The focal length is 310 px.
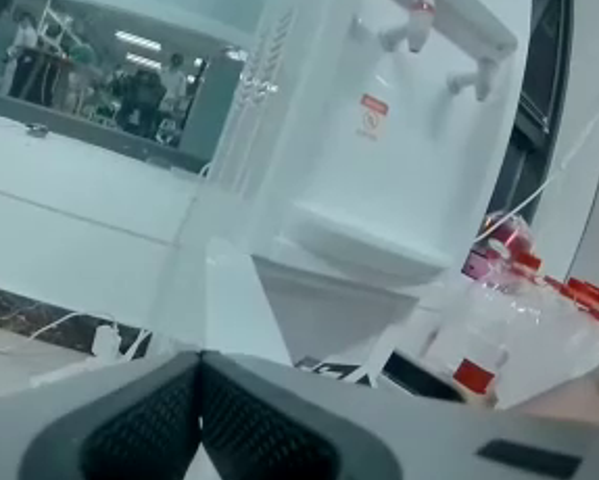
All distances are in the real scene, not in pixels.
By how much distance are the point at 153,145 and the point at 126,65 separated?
0.24 meters

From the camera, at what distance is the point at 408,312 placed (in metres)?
0.46

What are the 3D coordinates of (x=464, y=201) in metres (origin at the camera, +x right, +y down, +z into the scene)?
(0.213, -0.045, 0.410)

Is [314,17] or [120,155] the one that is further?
[120,155]

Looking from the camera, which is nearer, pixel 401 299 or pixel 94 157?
pixel 401 299

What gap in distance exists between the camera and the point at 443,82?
1.170 ft

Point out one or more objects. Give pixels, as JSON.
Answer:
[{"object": "water dispenser", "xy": [395, 90]}]

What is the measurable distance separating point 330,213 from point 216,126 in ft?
2.13

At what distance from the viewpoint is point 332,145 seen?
318 mm

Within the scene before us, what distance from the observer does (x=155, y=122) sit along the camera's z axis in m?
0.76

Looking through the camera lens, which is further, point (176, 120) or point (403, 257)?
point (176, 120)

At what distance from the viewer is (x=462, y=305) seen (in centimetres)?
95.2

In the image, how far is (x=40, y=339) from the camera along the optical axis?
46.8cm

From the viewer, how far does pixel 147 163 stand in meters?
0.71

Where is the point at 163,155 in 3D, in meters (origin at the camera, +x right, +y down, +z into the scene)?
(-0.351, -0.225, 0.755)

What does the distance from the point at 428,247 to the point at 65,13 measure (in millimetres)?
1005

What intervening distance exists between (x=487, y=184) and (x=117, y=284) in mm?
600

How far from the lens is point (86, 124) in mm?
646
